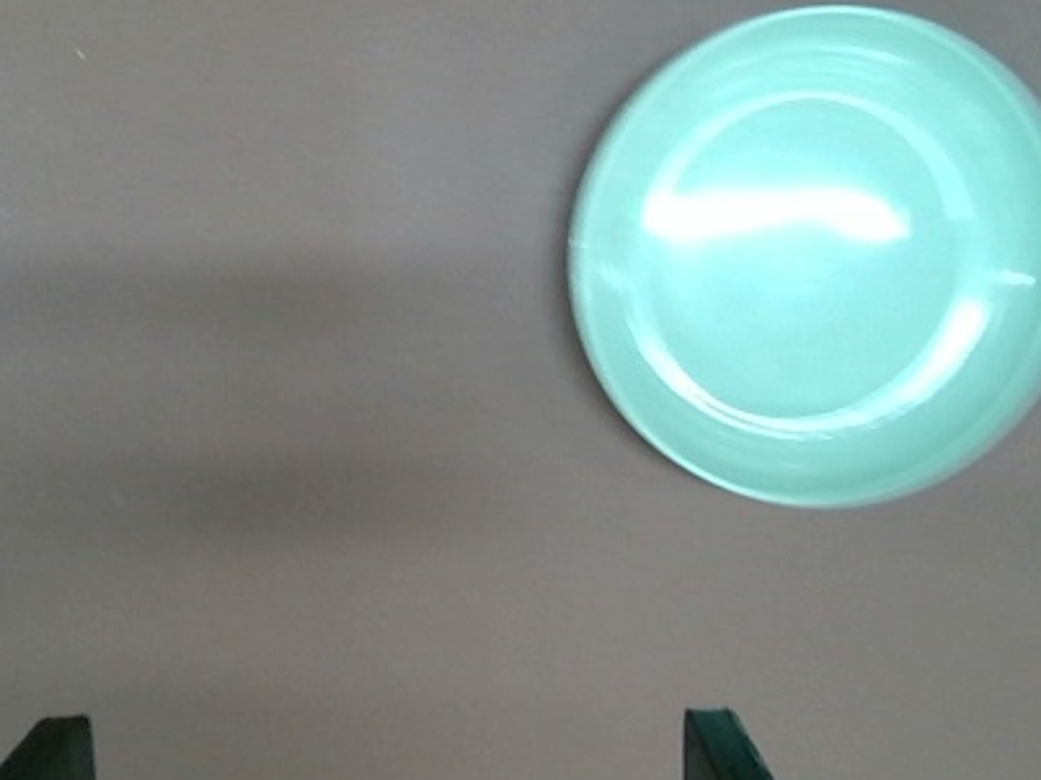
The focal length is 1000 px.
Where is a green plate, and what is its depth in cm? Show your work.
Location: (830, 231)
Edges: (826, 9), (826, 504)
Span in pixels = 504 - 9 = 495 px
Physical span ≈ 19.8 cm
Distance from the camera = focal length · physical span / span in pixels = 1000 · 19.8 / 495 = 40.0 cm
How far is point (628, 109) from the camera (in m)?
0.393
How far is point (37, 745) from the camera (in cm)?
13.8
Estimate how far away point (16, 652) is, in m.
0.448
